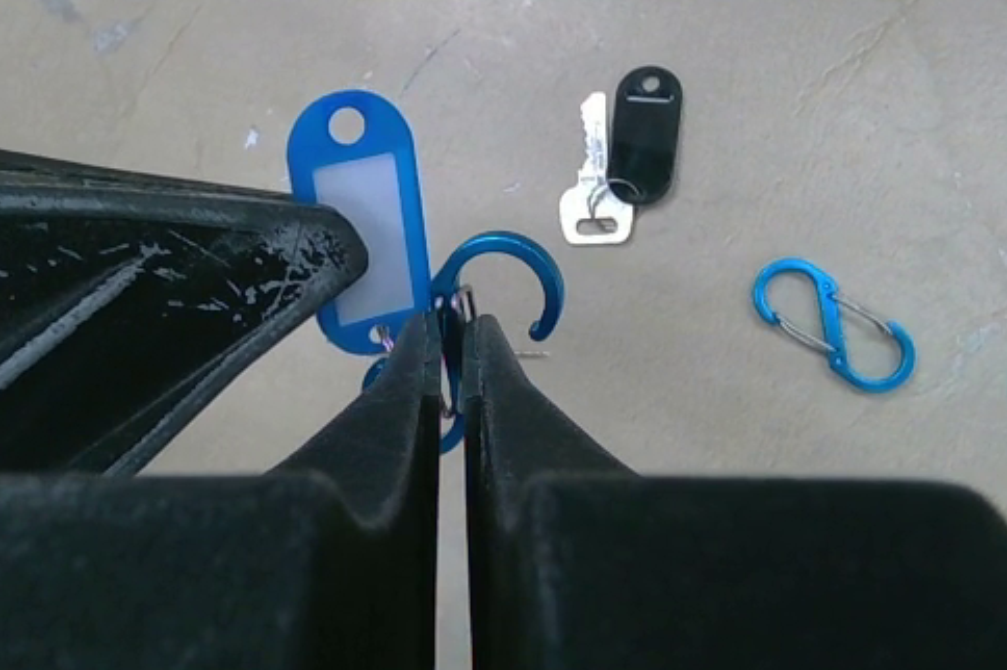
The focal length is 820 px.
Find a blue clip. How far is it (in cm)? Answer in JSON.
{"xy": [829, 296], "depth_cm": 25.2}
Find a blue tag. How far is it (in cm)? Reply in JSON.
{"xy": [367, 177], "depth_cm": 14.0}
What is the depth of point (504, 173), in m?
0.292
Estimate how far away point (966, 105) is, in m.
0.252
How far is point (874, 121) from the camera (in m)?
0.259
